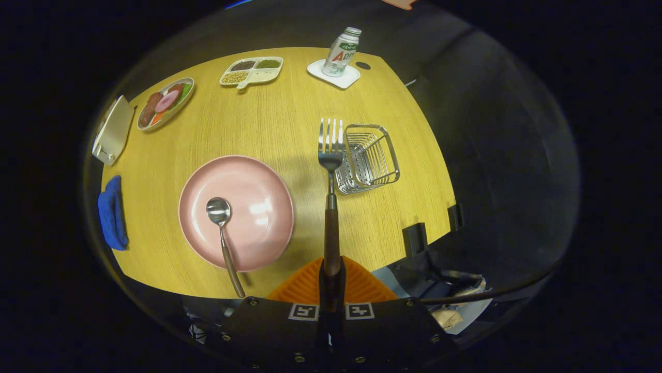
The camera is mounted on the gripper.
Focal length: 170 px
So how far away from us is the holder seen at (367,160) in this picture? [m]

0.333m.

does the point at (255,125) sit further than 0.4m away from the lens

no

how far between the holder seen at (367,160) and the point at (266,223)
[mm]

approx 238mm

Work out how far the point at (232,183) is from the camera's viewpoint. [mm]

The camera is 244mm from the point at (232,183).

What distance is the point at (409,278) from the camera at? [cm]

Looks like 124.2cm.

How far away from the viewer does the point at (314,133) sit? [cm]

Estimated at 32.2cm.

